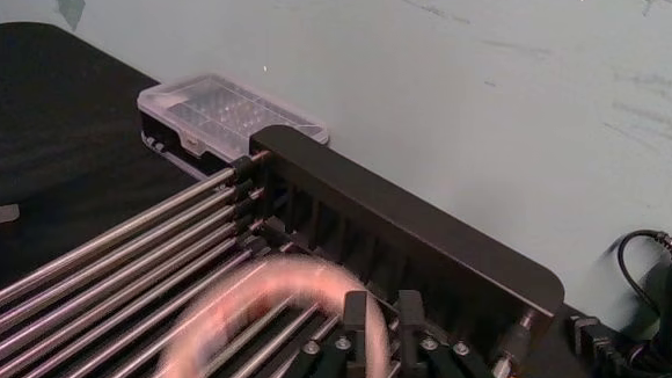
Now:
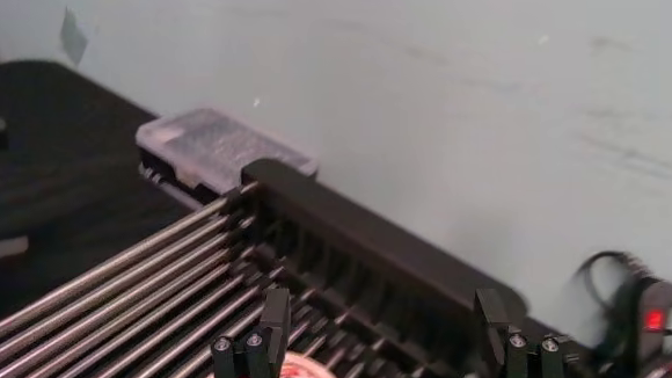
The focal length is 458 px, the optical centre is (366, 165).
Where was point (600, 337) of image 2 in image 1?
[628, 320]
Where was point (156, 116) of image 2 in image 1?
[157, 82]
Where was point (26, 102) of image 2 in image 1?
[21, 66]
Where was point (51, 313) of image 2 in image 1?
[47, 287]
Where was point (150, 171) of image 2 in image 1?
[151, 139]
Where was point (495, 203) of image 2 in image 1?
[521, 177]
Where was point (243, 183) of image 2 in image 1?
[252, 152]
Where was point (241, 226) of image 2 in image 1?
[250, 197]
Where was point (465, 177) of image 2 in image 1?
[489, 149]
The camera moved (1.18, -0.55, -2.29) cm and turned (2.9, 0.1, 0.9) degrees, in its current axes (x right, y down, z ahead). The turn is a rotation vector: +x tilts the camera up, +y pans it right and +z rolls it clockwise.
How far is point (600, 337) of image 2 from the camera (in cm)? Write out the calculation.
Same point in image 1: (628, 320)
Lens distortion: small
Corrected for the turn = (628, 320) rotated by (-2.9, -0.1, -0.9) degrees = (634, 342)
Parallax in x = 634 − 600 = 34 px
Pixels from centre = 634 − 366 = 268 px
Depth = (focal length × move right − pixels from centre × move ahead) / parallax = (458 × 1.18 − 268 × (-2.29)) / 34 = (540.44 − (-613.72)) / 34 = 1154.16 / 34 = 33.9 cm
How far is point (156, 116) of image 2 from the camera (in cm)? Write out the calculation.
Same point in image 1: (157, 82)
Lens distortion: small
Corrected for the turn = (157, 82) rotated by (-2.9, -0.1, -0.9) degrees = (157, 109)
Parallax in y = 109 − 116 = -7 px, too small to triangulate
Depth by eye ≈ 56.2 cm
